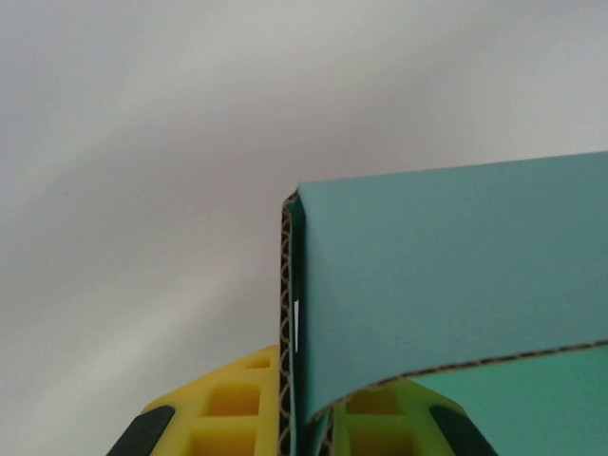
### How far is pixel (252, 96) from me, looking through this camera?
a) 23.4 cm
b) 13.4 cm
a

### From the camera, how far is pixel (94, 229)?
a) 22.9 cm
b) 13.5 cm
a

### the depth at pixel (140, 78)?
a) 33.0 cm
b) 23.4 cm
b

### Find the distance between pixel (196, 40) and pixel (252, 96).
a) 11.6 cm
b) 5.2 cm
c) 7.7 cm
b

### 12 cm — is pixel (196, 40) closer than that to the camera?
a) No
b) Yes
a

### Depth of pixel (396, 79) from the viewer?
a) 50.0 cm
b) 11.1 cm
c) 5.2 cm
d) 23.5 cm
d

### Any idea how far pixel (140, 78) is from pixel (248, 161)?
a) 26.6 cm
b) 15.2 cm
c) 8.7 cm
d) 46.4 cm
c

### Compute the depth of pixel (248, 161) in camera coordinates.
a) 12.3 cm
b) 23.2 cm
b

